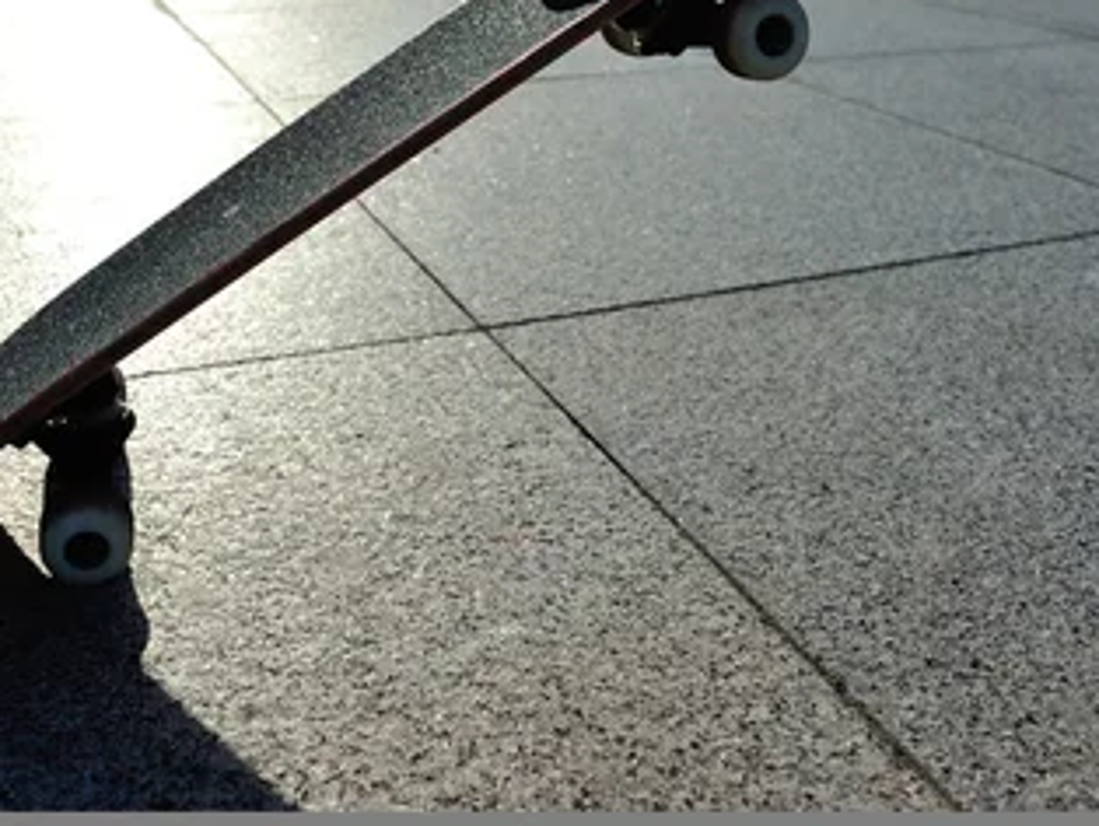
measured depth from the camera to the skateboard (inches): 32
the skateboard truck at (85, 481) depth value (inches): 32
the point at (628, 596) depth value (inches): 31
